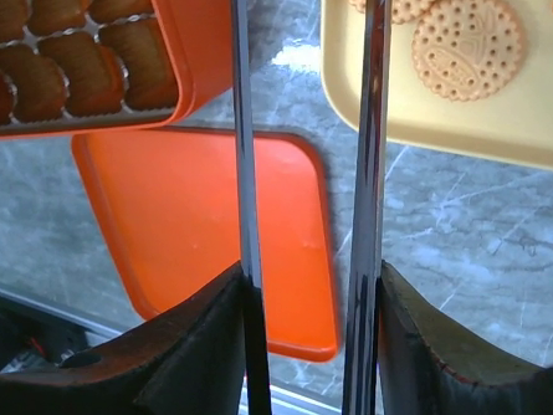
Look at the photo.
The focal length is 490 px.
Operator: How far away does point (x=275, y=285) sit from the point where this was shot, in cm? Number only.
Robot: 35.7
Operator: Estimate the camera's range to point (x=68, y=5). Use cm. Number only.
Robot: 27.1
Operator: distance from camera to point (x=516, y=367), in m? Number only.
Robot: 0.067
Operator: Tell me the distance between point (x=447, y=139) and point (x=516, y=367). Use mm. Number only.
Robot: 190
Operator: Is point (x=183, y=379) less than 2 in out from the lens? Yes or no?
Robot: No.
